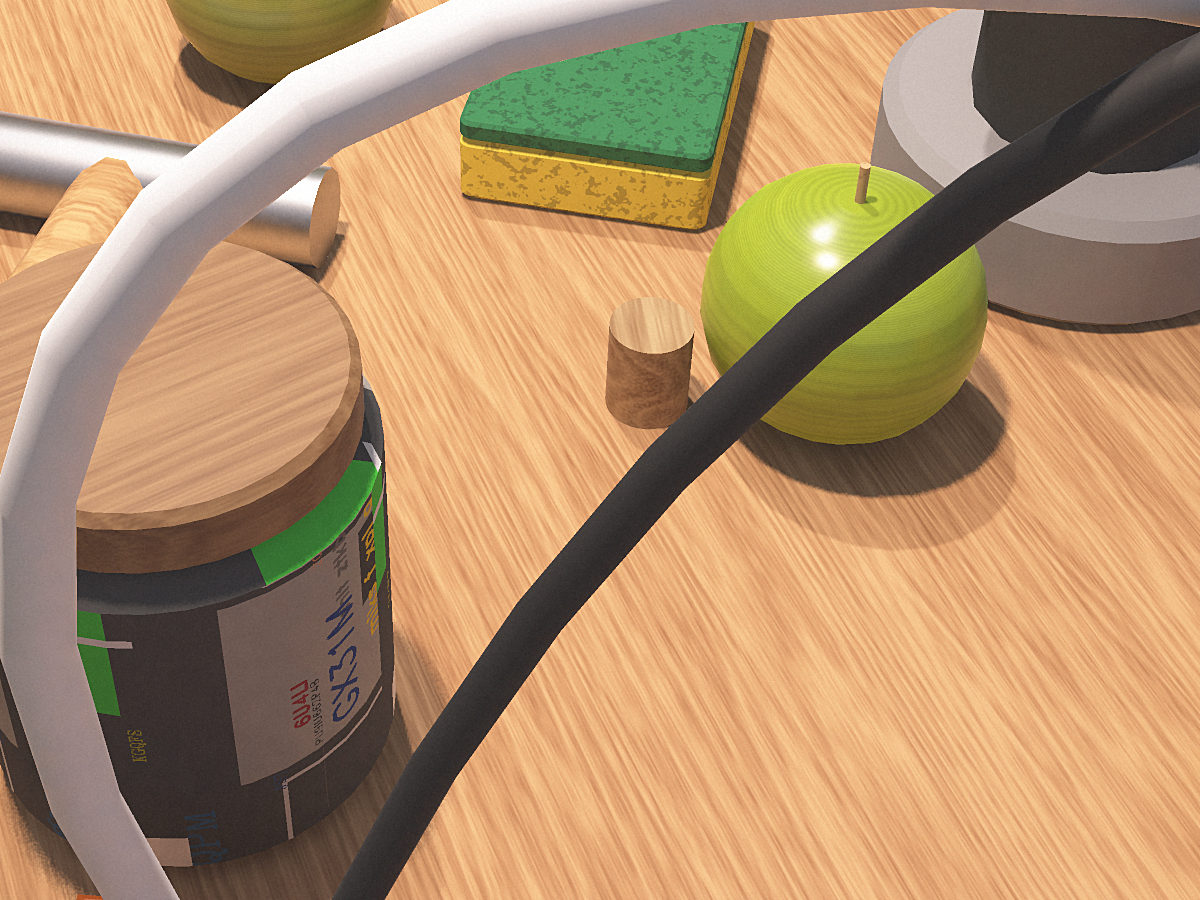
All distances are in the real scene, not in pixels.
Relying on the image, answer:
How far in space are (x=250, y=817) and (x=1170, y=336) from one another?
0.921 feet

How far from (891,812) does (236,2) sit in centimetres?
29.0

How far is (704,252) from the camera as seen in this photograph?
0.569 metres

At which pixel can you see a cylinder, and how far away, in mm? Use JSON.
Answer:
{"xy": [649, 362], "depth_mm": 504}

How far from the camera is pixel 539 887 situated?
424 millimetres

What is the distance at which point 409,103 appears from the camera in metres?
0.218

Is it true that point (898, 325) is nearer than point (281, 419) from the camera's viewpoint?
No

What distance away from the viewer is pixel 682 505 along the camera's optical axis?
0.502m

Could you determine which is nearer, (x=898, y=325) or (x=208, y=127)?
(x=898, y=325)

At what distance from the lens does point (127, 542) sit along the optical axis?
355 mm

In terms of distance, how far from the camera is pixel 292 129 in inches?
8.58

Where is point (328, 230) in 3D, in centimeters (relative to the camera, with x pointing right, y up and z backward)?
(-7.3, 5.9, -55.8)

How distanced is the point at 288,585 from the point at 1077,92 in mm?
262

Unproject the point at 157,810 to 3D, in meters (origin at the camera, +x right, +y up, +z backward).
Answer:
(-0.086, -0.070, -0.404)

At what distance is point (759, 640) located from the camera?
0.473 meters

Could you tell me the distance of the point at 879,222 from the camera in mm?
480

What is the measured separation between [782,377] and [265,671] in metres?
0.161

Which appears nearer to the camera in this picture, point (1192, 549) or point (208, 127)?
point (1192, 549)
